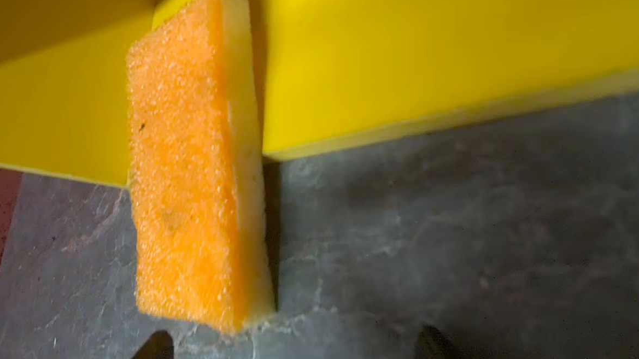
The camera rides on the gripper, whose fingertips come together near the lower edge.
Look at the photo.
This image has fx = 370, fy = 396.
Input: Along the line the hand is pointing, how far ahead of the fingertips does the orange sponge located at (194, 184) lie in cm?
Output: 5.6 centimeters
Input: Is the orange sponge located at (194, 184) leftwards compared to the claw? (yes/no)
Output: yes
